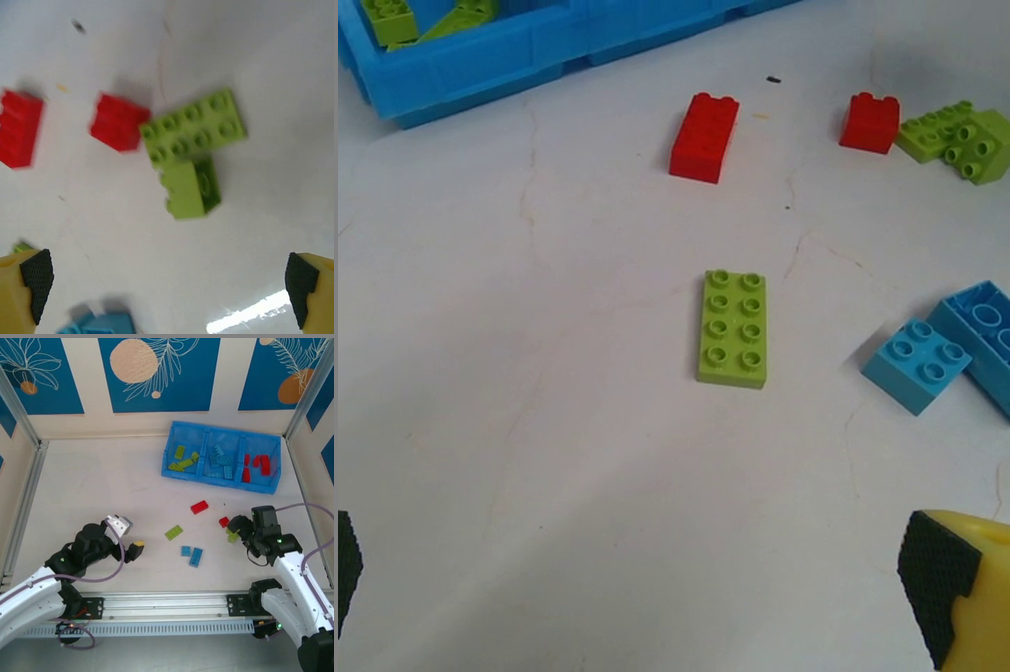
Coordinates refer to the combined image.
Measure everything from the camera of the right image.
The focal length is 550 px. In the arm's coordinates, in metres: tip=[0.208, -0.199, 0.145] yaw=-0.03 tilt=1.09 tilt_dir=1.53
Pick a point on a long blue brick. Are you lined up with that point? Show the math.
Long blue brick: at (1007, 347)
Going straight down, the gripper lands at: (620, 648)
Error right in the image: about 0.176 m
Error up in the image: about 0.115 m
Image right, in the arm's axes = (cos(yaw), sin(yaw)) = (cos(-0.03), sin(-0.03)) = (1.000, -0.030)
Image up, in the arm's axes = (-sin(yaw), cos(yaw)) = (0.030, 1.000)
Move = error right * image right + error up * image up = 0.176 * (1.000, -0.030) + 0.115 * (0.030, 1.000) = (0.179, 0.110) m
New position = tip + move = (0.208, -0.199) + (0.179, 0.110) = (0.387, -0.089) m
Distance to move = sqrt(0.179^2 + 0.110^2) = 0.210 m
Lined up (within 0.02 m)? 0.210 >= 0.02, so no
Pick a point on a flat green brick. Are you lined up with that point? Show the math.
Flat green brick: at (734, 327)
Going straight down, the gripper lands at: (620, 648)
Error right in the image: about 0.055 m
Error up in the image: about 0.137 m
Image right, in the arm's axes = (cos(yaw), sin(yaw)) = (cos(-0.03), sin(-0.03)) = (1.000, -0.030)
Image up, in the arm's axes = (-sin(yaw), cos(yaw)) = (0.030, 1.000)
Move = error right * image right + error up * image up = 0.055 * (1.000, -0.030) + 0.137 * (0.030, 1.000) = (0.059, 0.135) m
New position = tip + move = (0.208, -0.199) + (0.059, 0.135) = (0.267, -0.064) m
Distance to move = sqrt(0.059^2 + 0.135^2) = 0.147 m
Lined up (within 0.02 m)? 0.147 >= 0.02, so no
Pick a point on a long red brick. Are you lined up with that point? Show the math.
Long red brick: at (705, 139)
Going straight down, the gripper lands at: (620, 648)
Error right in the image: about 0.053 m
Error up in the image: about 0.272 m
Image right, in the arm's axes = (cos(yaw), sin(yaw)) = (cos(-0.03), sin(-0.03)) = (1.000, -0.030)
Image up, in the arm's axes = (-sin(yaw), cos(yaw)) = (0.030, 1.000)
Move = error right * image right + error up * image up = 0.053 * (1.000, -0.030) + 0.272 * (0.030, 1.000) = (0.061, 0.270) m
New position = tip + move = (0.208, -0.199) + (0.061, 0.270) = (0.269, 0.071) m
Distance to move = sqrt(0.061^2 + 0.270^2) = 0.277 m
Lined up (within 0.02 m)? 0.277 >= 0.02, so no
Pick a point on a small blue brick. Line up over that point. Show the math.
Small blue brick: at (919, 364)
Going straight down, the gripper lands at: (620, 648)
Error right in the image: about 0.135 m
Error up in the image: about 0.109 m
Image right, in the arm's axes = (cos(yaw), sin(yaw)) = (cos(-0.03), sin(-0.03)) = (1.000, -0.030)
Image up, in the arm's axes = (-sin(yaw), cos(yaw)) = (0.030, 1.000)
Move = error right * image right + error up * image up = 0.135 * (1.000, -0.030) + 0.109 * (0.030, 1.000) = (0.138, 0.105) m
New position = tip + move = (0.208, -0.199) + (0.138, 0.105) = (0.346, -0.094) m
Distance to move = sqrt(0.138^2 + 0.105^2) = 0.173 m
Lined up before moving (within 0.02 m)? 0.173 >= 0.02, so no
